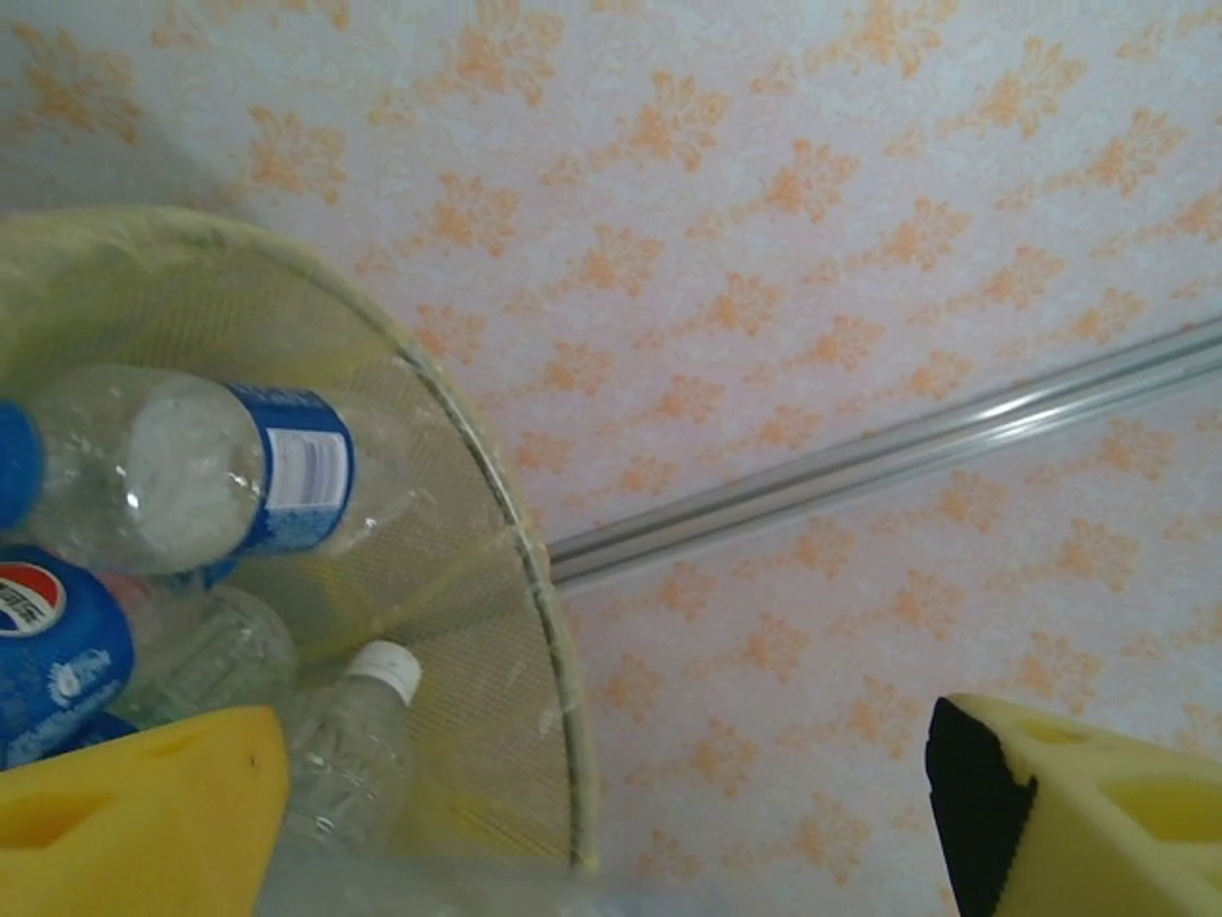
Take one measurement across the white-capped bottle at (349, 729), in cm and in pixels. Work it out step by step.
Actual size ≈ 7.5 cm
Opposite edges: (341, 847), (354, 658)
Size in pixels = √((354 − 341)² + (847 − 658)²) = 189 px
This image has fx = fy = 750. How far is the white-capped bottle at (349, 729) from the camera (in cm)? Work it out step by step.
Distance from the camera = focal length × actual size / size in pixels = 750 × 7.5 / 189 = 29.8 cm
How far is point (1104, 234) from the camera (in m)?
0.492
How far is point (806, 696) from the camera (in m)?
0.573
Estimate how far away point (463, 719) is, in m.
0.326
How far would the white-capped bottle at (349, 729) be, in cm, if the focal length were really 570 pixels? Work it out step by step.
Distance from the camera = focal length × actual size / size in pixels = 570 × 7.5 / 189 = 22.6 cm
